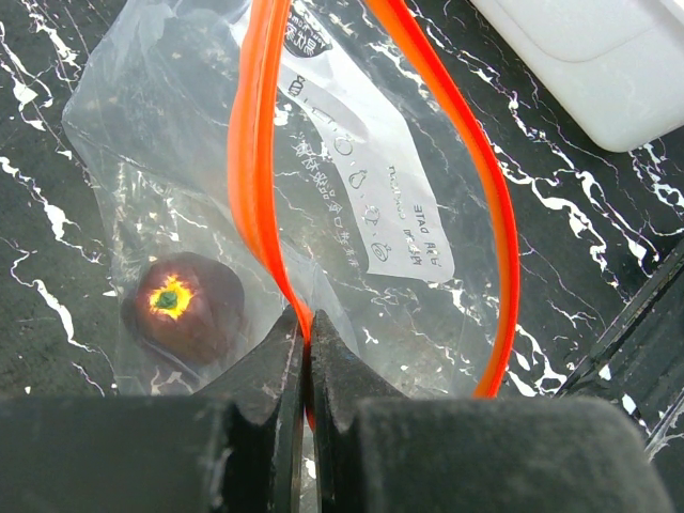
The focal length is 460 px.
Along the viewing direction, how far away is the point at x=410, y=258?
a: 0.677 m b: 0.374 m
b
which one is more distant the point at x=367, y=312 or the point at x=252, y=390
a: the point at x=252, y=390 b: the point at x=367, y=312
b
Depth to the point at x=577, y=234, please.
a: 0.419 m b: 0.232 m
a
What's the distance to the point at x=491, y=289 from the camera position?
a: 0.383 m b: 0.177 m
a
